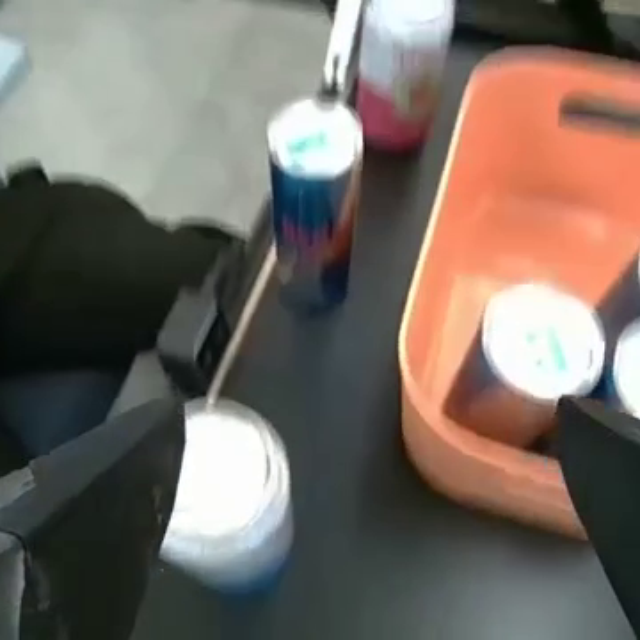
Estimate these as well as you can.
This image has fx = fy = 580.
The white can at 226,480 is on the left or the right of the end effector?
left
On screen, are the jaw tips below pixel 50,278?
yes
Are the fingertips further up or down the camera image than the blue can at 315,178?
down
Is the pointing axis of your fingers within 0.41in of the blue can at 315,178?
no
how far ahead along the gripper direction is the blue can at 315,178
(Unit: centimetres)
22.2
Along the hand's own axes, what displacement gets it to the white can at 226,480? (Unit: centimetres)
left by 4.4, down by 8.4, forward by 9.8
